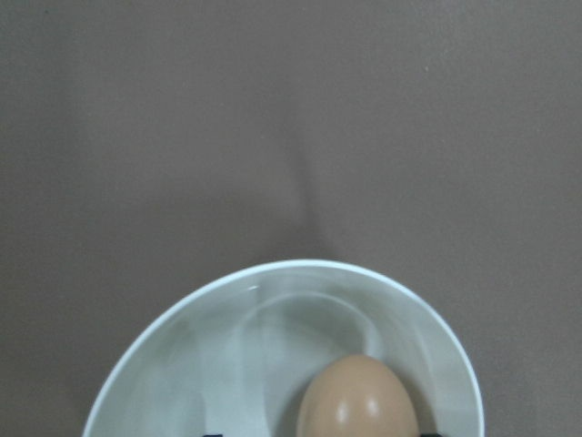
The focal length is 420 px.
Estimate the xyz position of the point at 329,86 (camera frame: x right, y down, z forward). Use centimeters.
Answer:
(1.6, -5.7, 17.9)

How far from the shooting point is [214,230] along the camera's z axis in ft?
0.576

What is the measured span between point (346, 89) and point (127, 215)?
0.105 metres

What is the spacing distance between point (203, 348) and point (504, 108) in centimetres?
16.2

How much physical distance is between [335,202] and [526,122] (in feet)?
0.296

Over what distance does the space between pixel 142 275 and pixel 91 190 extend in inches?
1.59

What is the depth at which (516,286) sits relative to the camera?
182 millimetres

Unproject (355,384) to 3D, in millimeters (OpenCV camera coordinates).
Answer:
(23, 58, 151)

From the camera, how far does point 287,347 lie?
173 millimetres

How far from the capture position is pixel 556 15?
184mm

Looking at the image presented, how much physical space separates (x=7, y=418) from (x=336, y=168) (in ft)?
0.554

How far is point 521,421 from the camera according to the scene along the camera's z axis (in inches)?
7.11

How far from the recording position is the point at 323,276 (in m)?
0.169

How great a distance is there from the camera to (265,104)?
0.583 ft

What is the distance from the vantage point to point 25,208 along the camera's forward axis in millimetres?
172

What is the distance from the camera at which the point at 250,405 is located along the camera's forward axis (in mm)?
173

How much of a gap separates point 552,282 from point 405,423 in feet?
0.300

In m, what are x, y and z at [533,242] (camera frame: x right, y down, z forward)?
(0.104, 0.009, 0.182)
